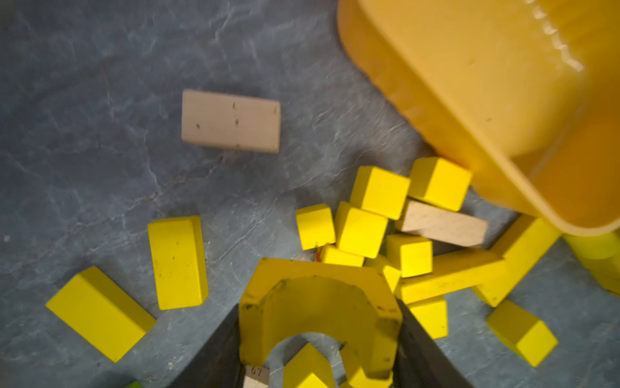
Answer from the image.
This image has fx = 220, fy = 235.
If a robot sorting these two by position mixed up its rule and ordered them right-to-left instead of left-to-right, which comes first, the yellow building block located at <91, 303> or the plain tan block located at <222, 120>?
Answer:
the plain tan block
Someone named the side of the plain tan block located at <222, 120> that the yellow building block located at <91, 303> is on and got it right. Which side did they name, left or right?
Answer:
left
